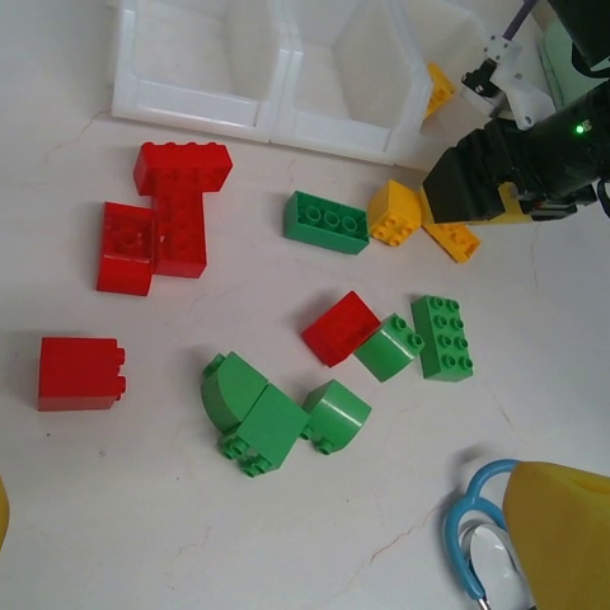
In this photo, the way the blue stethoscope must go, left or right, to reach the single red block at (80,372) is left.
Vertical direction in the photo, the single red block at (80,372) to the blue stethoscope: down.
